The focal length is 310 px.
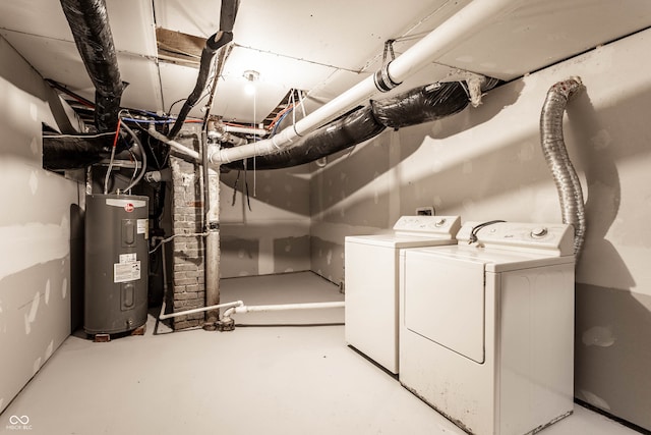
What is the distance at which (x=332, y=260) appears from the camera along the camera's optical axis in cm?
464

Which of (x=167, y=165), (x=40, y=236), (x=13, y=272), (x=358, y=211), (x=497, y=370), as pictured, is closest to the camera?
(x=497, y=370)

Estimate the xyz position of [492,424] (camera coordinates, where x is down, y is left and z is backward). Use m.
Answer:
(0.93, -0.75, -1.40)

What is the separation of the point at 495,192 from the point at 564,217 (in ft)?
1.89

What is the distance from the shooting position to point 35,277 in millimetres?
2012

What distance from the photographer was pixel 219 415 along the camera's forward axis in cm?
166

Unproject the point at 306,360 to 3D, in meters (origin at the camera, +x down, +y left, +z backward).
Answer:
(1.04, 0.14, -2.27)

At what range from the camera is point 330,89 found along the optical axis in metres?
2.60

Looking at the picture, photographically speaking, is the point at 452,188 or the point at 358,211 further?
the point at 358,211

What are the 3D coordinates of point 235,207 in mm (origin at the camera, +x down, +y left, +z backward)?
(-164, 1447, -5008)

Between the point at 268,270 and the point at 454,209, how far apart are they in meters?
3.44

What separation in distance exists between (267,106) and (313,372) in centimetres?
238

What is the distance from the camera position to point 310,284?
4461 millimetres

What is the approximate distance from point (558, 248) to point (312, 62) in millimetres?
1847

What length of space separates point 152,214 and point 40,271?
1.80 metres

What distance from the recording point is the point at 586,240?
177cm

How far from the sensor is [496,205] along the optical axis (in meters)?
2.23

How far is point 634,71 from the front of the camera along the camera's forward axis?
158 cm

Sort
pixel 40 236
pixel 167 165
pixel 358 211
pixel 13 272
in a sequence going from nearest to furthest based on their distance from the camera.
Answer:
pixel 13 272
pixel 40 236
pixel 167 165
pixel 358 211

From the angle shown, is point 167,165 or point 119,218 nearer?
point 119,218

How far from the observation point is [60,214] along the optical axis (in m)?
2.43

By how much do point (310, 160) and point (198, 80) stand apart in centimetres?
168

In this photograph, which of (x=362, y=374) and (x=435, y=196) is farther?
(x=435, y=196)
